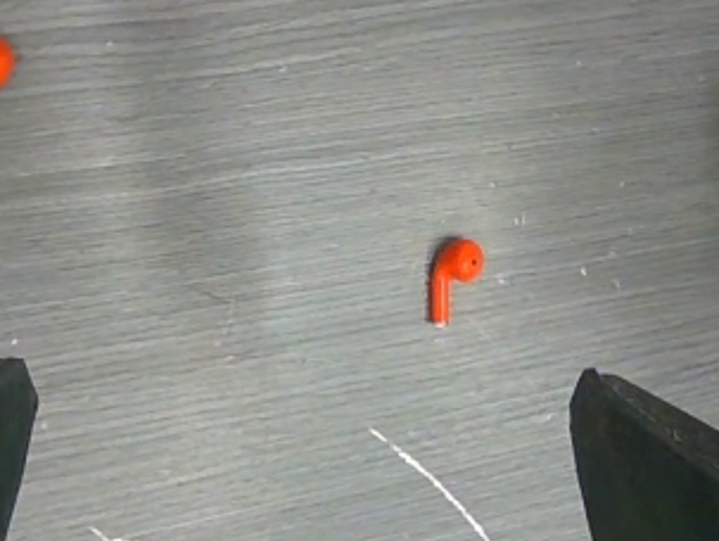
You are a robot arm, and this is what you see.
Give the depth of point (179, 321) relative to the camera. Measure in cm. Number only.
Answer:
31.7
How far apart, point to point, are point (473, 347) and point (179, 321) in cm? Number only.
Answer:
11.0
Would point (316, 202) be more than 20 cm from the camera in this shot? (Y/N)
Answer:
Y
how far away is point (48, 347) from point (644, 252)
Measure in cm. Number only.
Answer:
22.5
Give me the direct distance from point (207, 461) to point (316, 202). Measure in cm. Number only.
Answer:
9.9
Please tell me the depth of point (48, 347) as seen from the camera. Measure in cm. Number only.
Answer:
30.5
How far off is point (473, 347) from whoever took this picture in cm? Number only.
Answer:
35.0
